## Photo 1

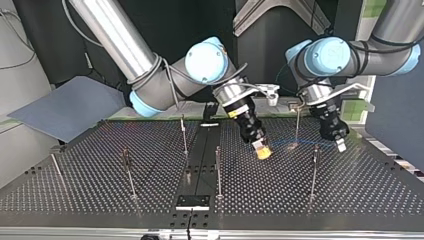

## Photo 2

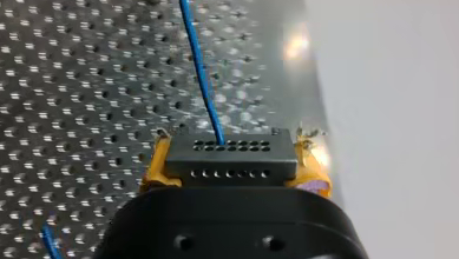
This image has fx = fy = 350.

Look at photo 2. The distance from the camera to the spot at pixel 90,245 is 318 millimetres.
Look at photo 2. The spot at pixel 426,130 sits 350 millimetres from the camera.
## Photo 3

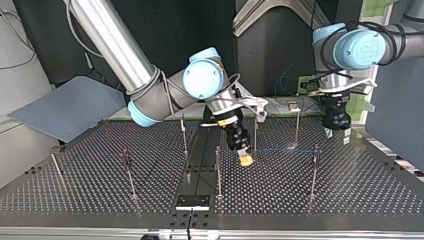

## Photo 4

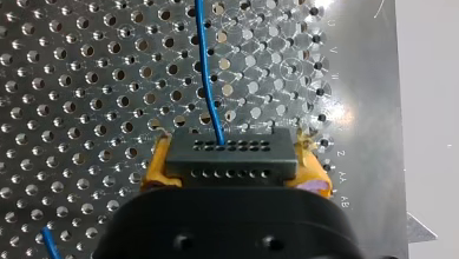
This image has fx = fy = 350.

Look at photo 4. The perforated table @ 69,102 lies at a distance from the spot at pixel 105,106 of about 28 millimetres.
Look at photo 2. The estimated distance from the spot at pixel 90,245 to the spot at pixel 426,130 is 336 millimetres.
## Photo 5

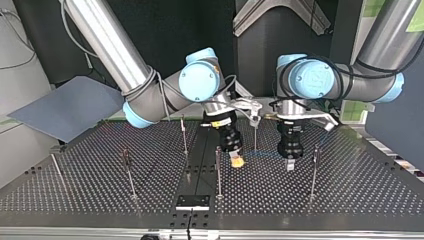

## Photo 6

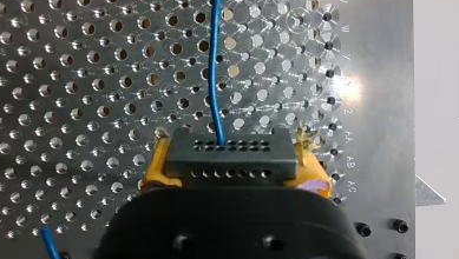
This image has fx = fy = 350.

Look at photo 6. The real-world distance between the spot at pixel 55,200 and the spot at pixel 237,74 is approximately 183 millimetres.
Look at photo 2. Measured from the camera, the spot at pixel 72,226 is 314 millimetres away.
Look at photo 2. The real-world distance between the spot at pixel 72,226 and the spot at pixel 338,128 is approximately 260 millimetres.
